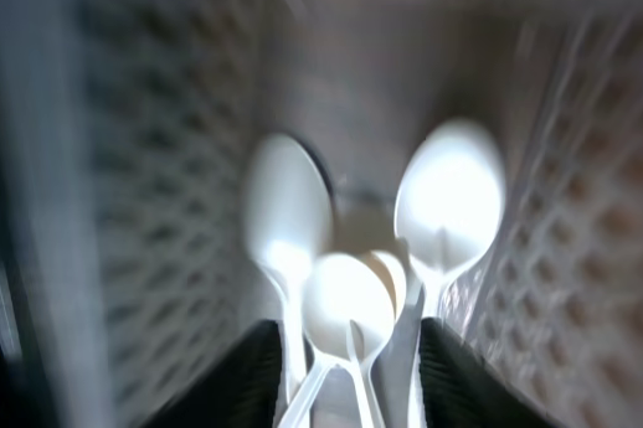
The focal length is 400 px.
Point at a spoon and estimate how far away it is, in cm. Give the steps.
Pixel: (452, 190)
Edges: (423, 284), (477, 123)
Span in the image = √((477 - 423)² + (284 - 123)²) = 170 px
Actual span ≈ 6.9 cm
Distance from the camera = focal length × actual span / span in the image = 400 × 6.9 / 170 = 16.2 cm
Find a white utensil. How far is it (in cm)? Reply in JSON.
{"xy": [287, 199], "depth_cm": 16.4}
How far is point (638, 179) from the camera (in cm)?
15.3
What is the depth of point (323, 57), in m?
0.15
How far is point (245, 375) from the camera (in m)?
0.07
